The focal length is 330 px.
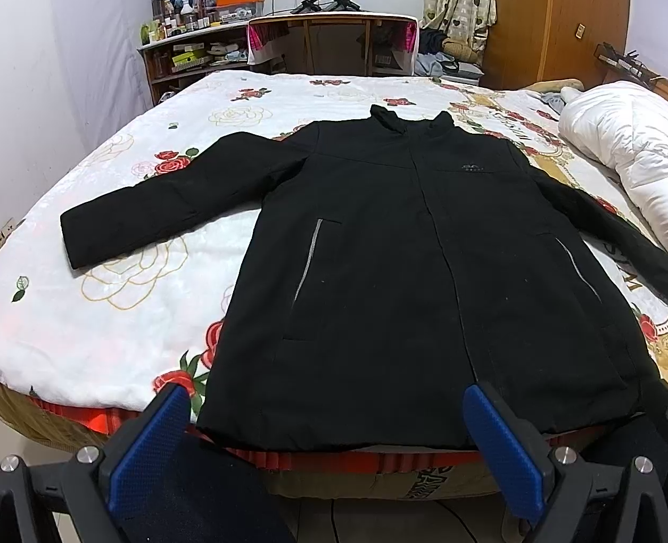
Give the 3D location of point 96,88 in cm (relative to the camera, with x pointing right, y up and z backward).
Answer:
(-115.8, 93.0, -110.4)

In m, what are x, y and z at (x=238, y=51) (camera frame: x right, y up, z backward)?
(-0.536, 1.283, -1.524)

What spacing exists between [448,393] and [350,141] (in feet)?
1.596

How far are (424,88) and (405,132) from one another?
67.9 centimetres

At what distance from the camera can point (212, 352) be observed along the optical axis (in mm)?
310

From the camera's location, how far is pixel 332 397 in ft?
0.834

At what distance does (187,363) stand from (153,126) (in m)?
0.706

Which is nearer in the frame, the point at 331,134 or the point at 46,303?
the point at 46,303

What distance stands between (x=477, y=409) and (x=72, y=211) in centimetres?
55.6

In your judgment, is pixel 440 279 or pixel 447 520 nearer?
pixel 440 279

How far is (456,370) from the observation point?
0.266 m

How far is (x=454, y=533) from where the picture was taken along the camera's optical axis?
0.458 metres

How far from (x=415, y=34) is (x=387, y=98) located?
559 mm

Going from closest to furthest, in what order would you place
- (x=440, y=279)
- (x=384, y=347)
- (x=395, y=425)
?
(x=395, y=425) < (x=384, y=347) < (x=440, y=279)

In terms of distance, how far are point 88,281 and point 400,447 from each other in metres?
0.425

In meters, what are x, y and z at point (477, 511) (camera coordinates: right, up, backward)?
(0.297, -0.478, -0.482)

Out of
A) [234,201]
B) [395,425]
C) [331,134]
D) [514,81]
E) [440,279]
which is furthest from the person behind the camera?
[514,81]

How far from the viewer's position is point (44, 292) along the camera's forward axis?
324mm

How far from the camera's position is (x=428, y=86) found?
1.139 meters

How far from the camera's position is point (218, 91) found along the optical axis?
3.232 ft

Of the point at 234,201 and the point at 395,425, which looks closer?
the point at 395,425

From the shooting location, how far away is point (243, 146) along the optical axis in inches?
20.56

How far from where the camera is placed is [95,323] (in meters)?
0.314
